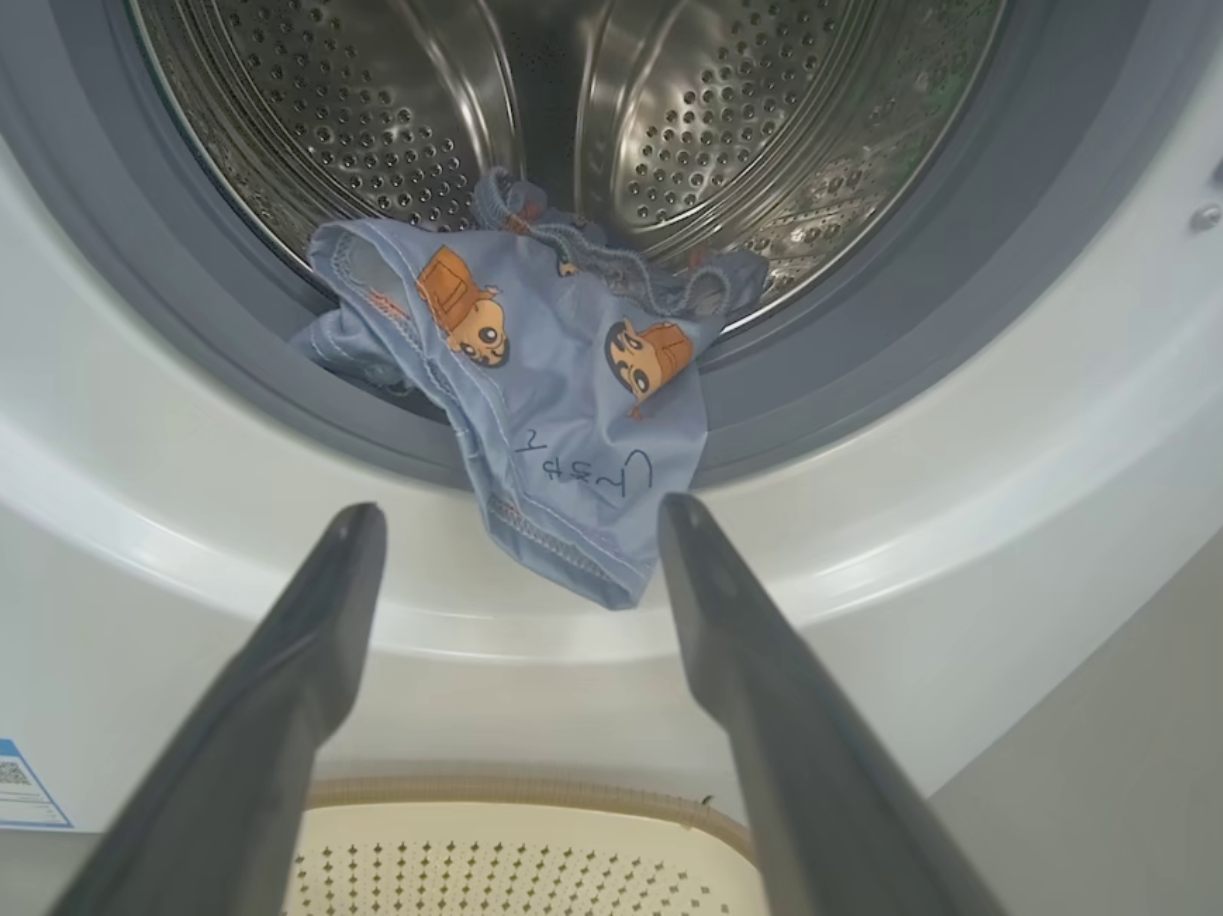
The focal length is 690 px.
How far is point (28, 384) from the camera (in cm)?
21.7
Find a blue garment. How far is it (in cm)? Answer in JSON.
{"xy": [482, 315], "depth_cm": 24.9}
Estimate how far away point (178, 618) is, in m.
0.259
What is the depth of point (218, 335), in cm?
21.5
